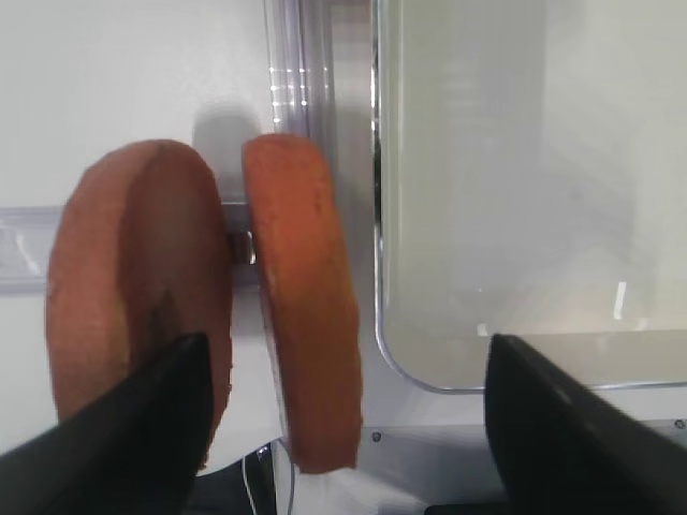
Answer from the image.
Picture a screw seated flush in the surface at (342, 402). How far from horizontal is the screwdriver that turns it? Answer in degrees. 72 degrees.
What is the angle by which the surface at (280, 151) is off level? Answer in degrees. 71 degrees.
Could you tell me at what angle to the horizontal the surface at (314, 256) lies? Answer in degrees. 38 degrees.
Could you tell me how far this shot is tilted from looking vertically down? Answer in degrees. 22 degrees.
